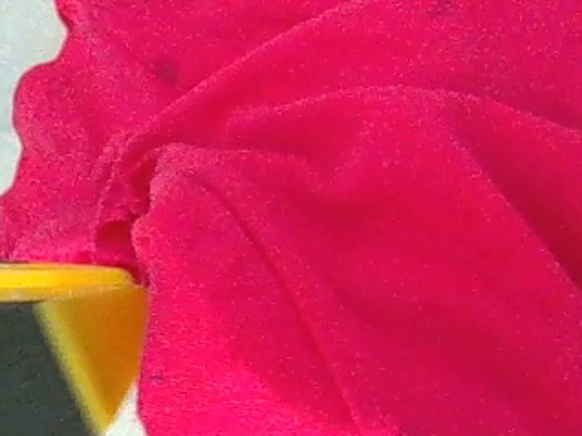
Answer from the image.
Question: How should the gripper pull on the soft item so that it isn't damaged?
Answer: Gently, without snagging or tearing it

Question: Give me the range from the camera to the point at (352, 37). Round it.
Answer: I'd estimate 21 cm.

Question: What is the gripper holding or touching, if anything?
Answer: Pinkish-red fabric

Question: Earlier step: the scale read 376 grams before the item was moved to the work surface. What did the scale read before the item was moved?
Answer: The scale read 376 grams.

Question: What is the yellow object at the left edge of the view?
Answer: It looks like part of the robot's gripper.

